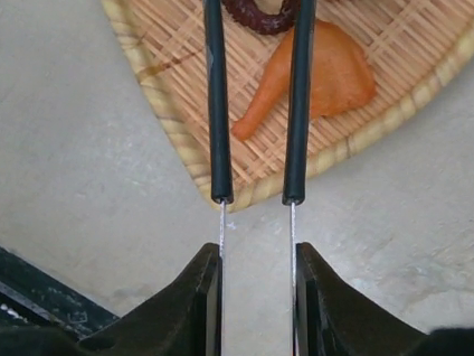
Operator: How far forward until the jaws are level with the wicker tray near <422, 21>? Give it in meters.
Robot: Roughly 0.128 m ahead of the tips.
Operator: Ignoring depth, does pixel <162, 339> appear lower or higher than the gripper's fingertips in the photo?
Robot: In the photo, pixel <162, 339> appears lower than the gripper's fingertips.
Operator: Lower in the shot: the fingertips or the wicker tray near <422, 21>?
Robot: In the shot, the fingertips appear lower than the wicker tray near <422, 21>.
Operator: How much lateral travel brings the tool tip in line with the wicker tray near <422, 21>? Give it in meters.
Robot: That's 0.076 m to the right.
